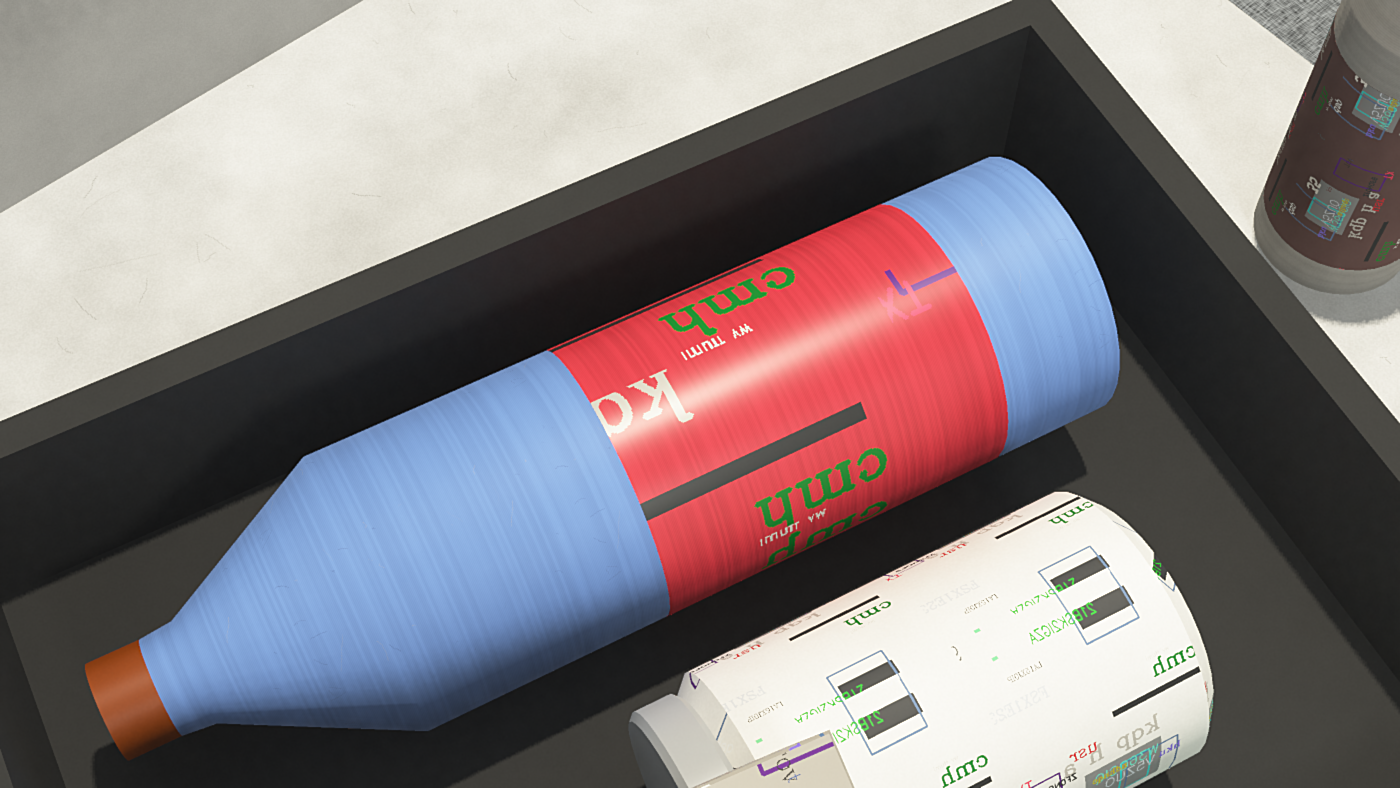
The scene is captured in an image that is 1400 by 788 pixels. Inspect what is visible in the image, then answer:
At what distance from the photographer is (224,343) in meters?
0.55

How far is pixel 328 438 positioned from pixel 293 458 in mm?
13

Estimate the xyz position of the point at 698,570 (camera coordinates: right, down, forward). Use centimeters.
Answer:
(0.0, 5.1, 53.1)

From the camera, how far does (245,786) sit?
21.89 inches

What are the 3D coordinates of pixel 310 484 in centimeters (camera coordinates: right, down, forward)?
(-10.9, 2.5, 51.5)

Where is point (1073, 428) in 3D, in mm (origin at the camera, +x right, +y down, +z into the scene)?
(125, 12, 616)

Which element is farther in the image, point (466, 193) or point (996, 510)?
point (466, 193)

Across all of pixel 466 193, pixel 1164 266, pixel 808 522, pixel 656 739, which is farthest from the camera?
pixel 466 193

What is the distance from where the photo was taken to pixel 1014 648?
0.49 m

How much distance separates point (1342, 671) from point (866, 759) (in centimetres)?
18.4

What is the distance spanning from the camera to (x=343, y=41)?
70.9cm

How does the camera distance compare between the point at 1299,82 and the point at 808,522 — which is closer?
the point at 808,522

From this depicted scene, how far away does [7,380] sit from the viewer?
63.3 cm

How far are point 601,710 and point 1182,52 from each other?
340 mm

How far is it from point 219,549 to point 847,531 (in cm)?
20.3

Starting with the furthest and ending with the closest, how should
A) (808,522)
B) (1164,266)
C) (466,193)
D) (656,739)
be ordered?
(466,193), (1164,266), (808,522), (656,739)

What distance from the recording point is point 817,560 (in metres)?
0.59

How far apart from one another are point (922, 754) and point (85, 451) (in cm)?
26.2

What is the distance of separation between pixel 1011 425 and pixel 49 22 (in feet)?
1.14

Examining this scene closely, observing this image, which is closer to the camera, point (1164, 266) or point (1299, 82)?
point (1164, 266)

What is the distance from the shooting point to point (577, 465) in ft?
1.68

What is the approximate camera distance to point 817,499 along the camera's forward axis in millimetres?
537

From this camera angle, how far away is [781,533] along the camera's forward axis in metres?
0.54
